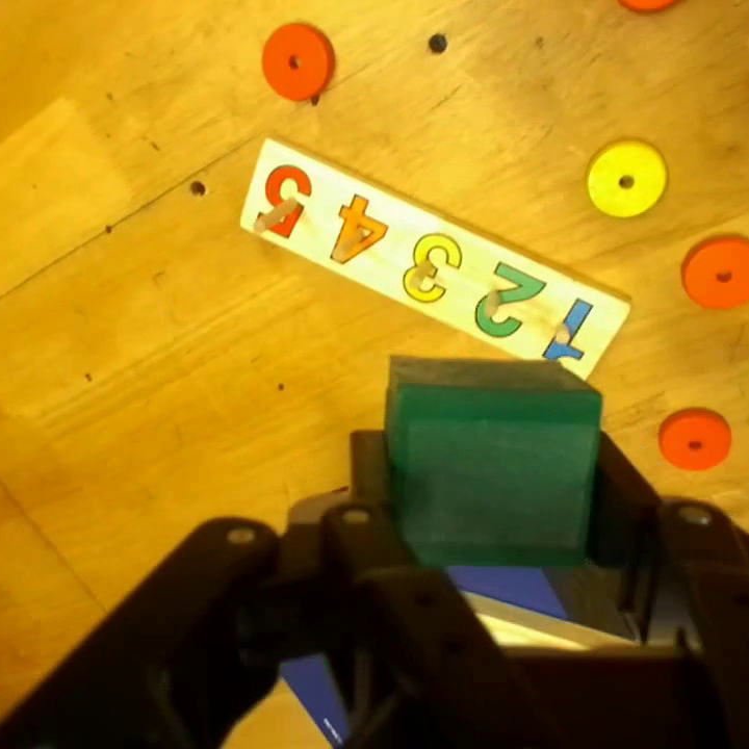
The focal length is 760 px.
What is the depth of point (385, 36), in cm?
38.3
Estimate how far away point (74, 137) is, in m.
0.453
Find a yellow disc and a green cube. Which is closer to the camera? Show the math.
Yellow disc: at (628, 173), depth: about 37.2 cm
Green cube: at (490, 419), depth: about 14.7 cm
Compare the depths: 14.7 < 37.2
Closer: green cube
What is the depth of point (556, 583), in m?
0.367
